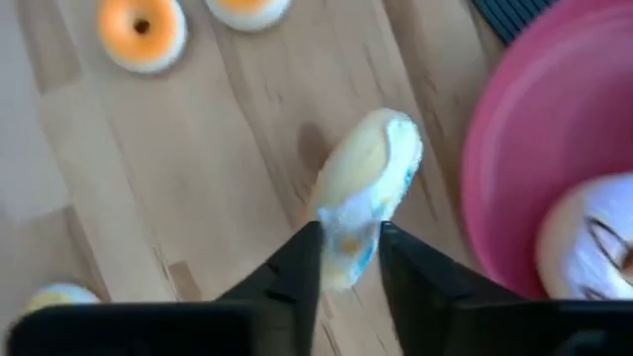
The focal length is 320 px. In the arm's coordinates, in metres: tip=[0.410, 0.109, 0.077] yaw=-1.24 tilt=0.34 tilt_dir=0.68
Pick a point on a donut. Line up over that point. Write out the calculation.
Donut: pixel (364, 193)
Where the gripper would land: (351, 234)
Offset right in the picture ≈ 0.004 m
Offset up in the picture ≈ 0.015 m
Picture right, in the arm's axes = (cos(yaw), sin(yaw)) = (cos(-1.24), sin(-1.24)) = (0.325, -0.946)
Picture up, in the arm's axes = (-sin(yaw), cos(yaw)) = (0.946, 0.325)
Move = offset right × picture right + offset up × picture up = 0.004 × (0.325, -0.946) + 0.015 × (0.946, 0.325) = (0.015, 0.001) m
Target = tip + move = (0.410, 0.109) + (0.015, 0.001) = (0.425, 0.110) m
Distance to move = √(0.015² + 0.001²) = 0.015 m
Already lined up (within 0.02 m)? 0.015 < 0.02, so yes
